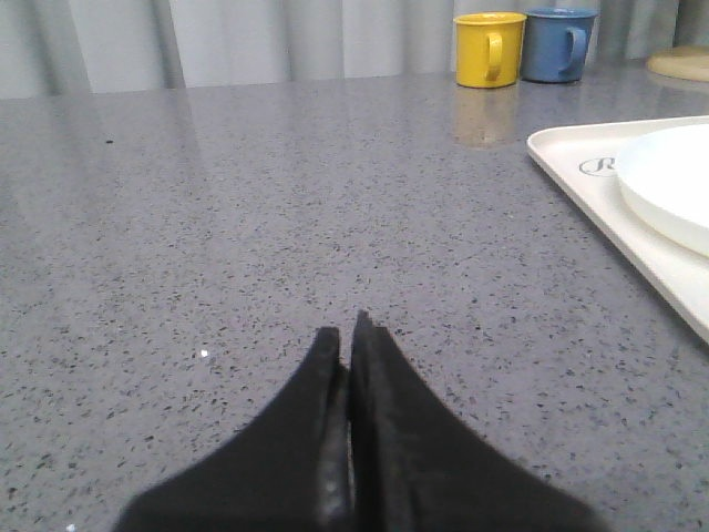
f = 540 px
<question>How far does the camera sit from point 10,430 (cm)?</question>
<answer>Maybe 19 centimetres.</answer>
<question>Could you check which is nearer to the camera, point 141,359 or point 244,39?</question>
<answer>Point 141,359 is the nearer one.</answer>
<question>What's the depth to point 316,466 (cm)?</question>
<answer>7 centimetres.</answer>
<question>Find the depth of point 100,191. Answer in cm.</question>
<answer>I'd say 39 centimetres.</answer>
